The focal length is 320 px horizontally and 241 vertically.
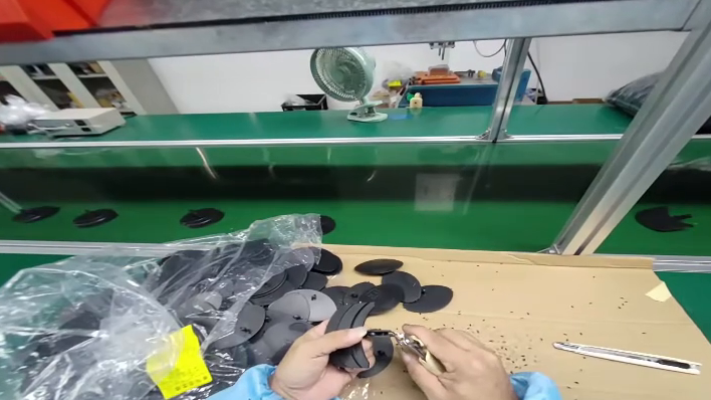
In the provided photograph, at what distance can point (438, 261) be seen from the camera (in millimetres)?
486

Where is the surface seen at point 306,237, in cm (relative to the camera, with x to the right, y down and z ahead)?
(-8.3, 8.8, 53.4)

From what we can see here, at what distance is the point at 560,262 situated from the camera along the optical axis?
0.44 metres

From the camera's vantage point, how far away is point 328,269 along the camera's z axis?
47.0 centimetres

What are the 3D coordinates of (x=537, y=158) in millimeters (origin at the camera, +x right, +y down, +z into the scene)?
(559, -159, 983)

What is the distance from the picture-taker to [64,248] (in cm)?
44.4

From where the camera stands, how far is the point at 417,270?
1.533 feet

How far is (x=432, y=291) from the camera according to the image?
419mm

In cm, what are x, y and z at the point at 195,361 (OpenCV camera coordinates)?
(-17.0, 22.6, 30.5)

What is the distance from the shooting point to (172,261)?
1.572 feet

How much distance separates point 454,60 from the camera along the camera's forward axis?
2.20 metres

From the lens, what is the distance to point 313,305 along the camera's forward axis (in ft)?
1.27
